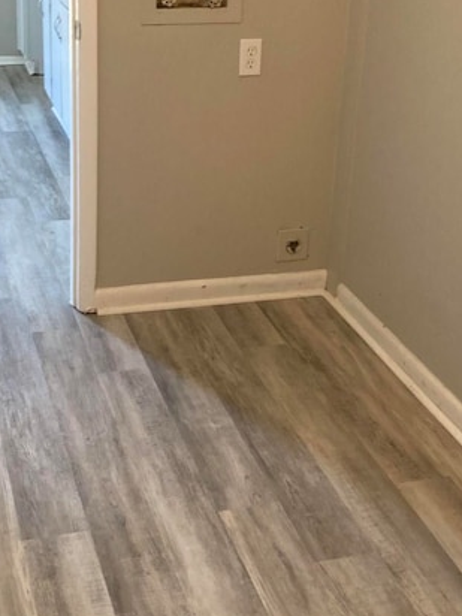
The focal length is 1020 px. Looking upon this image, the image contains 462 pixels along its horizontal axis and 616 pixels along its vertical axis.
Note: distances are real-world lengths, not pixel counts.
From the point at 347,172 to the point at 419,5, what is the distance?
2.29 feet

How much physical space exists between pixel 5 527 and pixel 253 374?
3.14ft

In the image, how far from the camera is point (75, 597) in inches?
86.1

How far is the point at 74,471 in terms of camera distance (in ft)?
8.47

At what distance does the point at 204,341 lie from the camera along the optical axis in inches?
128

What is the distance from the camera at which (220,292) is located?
11.5ft

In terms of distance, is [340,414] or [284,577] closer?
[284,577]

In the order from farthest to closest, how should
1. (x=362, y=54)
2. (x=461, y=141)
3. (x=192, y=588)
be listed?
(x=362, y=54), (x=461, y=141), (x=192, y=588)

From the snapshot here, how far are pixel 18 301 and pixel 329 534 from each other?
1465 mm

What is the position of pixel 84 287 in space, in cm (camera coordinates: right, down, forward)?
(-48, -7, 334)

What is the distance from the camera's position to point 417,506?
8.30ft

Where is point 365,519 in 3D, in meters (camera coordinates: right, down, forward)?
(0.32, 0.50, 2.47)

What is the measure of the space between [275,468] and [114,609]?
63 centimetres

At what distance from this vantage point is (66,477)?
2.56 m

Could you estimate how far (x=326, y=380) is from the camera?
3.06 m

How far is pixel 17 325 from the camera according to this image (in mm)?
3249

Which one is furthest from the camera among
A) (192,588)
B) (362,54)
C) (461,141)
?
(362,54)

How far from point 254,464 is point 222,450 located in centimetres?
10

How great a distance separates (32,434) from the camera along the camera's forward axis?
2715 mm

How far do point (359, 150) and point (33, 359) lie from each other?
4.00 feet

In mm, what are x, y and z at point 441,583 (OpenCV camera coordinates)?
(458, 596, 2278)

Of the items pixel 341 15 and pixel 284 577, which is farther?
pixel 341 15

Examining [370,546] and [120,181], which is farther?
[120,181]
